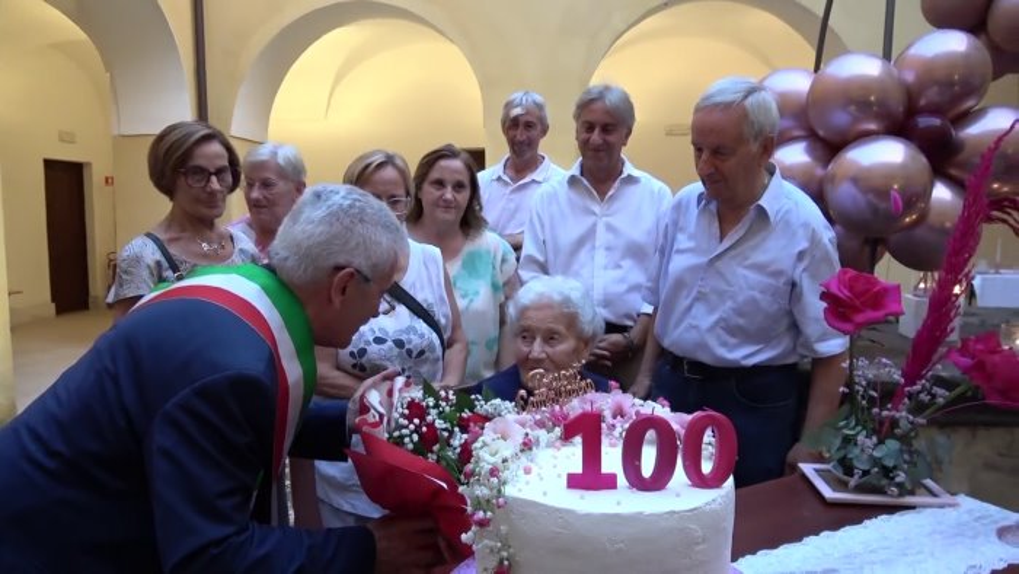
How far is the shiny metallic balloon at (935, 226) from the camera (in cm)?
270.9
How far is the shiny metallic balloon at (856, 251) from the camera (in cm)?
275.2
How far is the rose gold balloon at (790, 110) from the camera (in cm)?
293.2
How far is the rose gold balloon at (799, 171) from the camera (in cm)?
276.6
